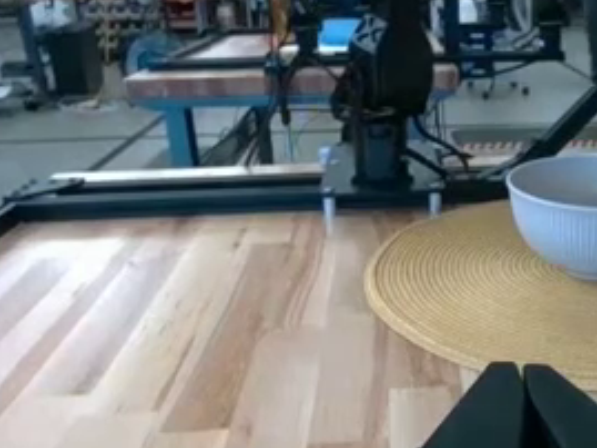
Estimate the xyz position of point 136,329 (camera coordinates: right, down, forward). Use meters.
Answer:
(-0.114, 0.077, 0.557)

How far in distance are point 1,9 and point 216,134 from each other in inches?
130.30

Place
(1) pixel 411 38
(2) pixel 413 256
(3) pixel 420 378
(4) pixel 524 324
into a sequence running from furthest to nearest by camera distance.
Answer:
(1) pixel 411 38 > (2) pixel 413 256 > (4) pixel 524 324 > (3) pixel 420 378

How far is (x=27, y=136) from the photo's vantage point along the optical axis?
4338 millimetres

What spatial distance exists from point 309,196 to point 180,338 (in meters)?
0.284

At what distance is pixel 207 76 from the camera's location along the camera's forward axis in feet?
5.657

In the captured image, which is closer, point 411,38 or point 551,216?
point 551,216

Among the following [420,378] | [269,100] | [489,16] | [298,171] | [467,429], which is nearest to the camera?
[467,429]

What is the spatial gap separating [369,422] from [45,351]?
249mm

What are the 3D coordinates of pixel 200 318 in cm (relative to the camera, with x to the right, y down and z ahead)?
(-7.0, 7.1, 56.1)

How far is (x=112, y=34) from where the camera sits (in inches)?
193.03

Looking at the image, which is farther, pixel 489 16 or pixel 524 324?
pixel 489 16

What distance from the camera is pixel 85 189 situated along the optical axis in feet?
2.809

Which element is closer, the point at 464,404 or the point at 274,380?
the point at 464,404

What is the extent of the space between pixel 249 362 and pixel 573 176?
1.060 ft

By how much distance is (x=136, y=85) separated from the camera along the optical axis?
5.677 ft

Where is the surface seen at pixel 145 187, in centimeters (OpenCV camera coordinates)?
(-16.0, -3.8, 84.6)

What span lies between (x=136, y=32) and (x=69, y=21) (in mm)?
370

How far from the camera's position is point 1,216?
0.793m

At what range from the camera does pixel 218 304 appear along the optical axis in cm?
57.9

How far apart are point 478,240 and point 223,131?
1.518 metres

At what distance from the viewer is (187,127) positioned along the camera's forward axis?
5.996ft

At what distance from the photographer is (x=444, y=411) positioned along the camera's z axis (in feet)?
1.326
